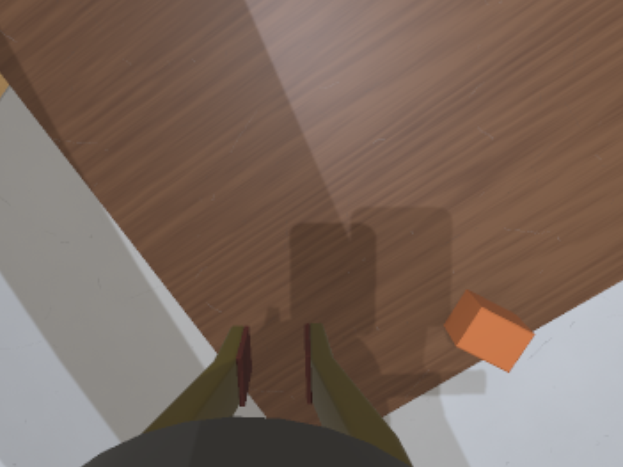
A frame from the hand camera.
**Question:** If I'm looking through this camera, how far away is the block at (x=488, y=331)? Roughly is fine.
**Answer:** 10 inches.

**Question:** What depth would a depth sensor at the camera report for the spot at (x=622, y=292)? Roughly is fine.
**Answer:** 11 inches.

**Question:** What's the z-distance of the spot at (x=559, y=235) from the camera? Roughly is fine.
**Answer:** 11 inches.

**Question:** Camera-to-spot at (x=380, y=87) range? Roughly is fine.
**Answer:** 10 inches.

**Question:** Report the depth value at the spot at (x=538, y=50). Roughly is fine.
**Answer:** 10 inches.

